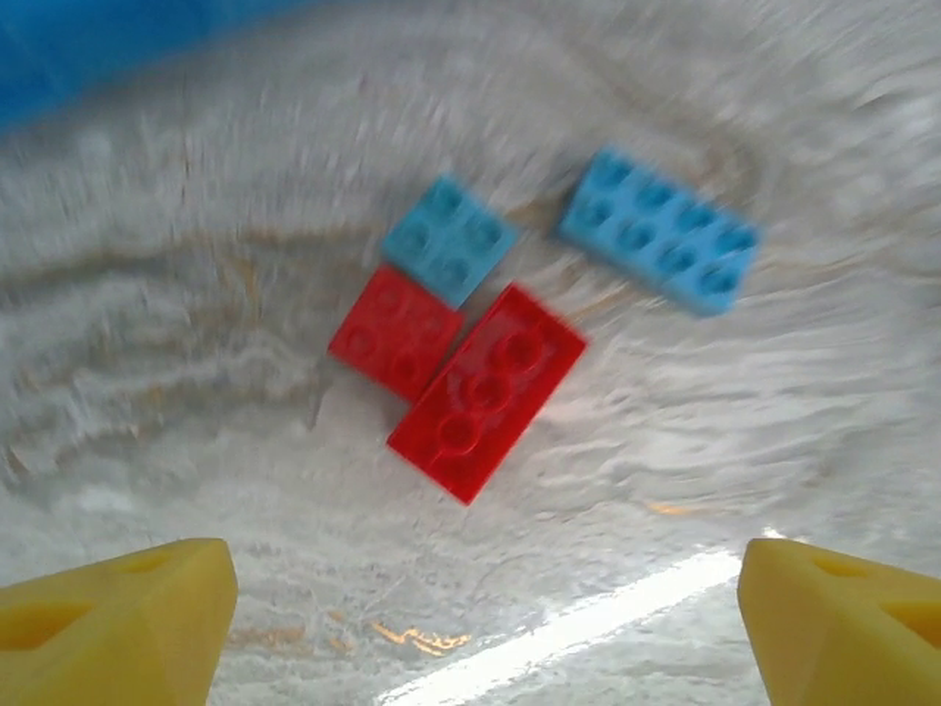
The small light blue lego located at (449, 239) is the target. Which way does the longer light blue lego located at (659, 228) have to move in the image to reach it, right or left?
left

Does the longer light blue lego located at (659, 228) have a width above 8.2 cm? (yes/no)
No.

